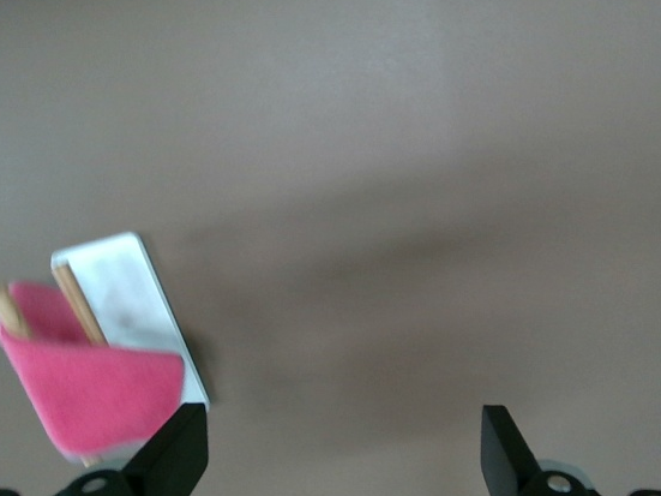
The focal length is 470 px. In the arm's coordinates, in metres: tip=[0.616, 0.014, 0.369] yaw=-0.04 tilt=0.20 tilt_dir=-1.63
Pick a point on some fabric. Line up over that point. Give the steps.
Fabric: pixel (102, 399)
Where the gripper would land: (368, 198)
Offset right in the picture ≈ -0.263 m
Offset up in the picture ≈ -0.171 m
Picture right, in the arm's axes = (cos(yaw), sin(yaw)) = (cos(-0.04), sin(-0.04)) = (0.999, -0.040)
Picture up, in the arm's axes = (-sin(yaw), cos(yaw)) = (0.040, 0.999)
Move = offset right · picture right + offset up · picture up = -0.263 · (0.999, -0.040) + (-0.171) · (0.040, 0.999) = (-0.270, -0.160) m
Goal = tip + move = (0.616, 0.014) + (-0.270, -0.160) = (0.346, -0.146) m
Distance to move = √((-0.270)² + (-0.160)²) = 0.314 m
Lined up before moving (within 0.02 m)? 0.314 ≥ 0.02, so no
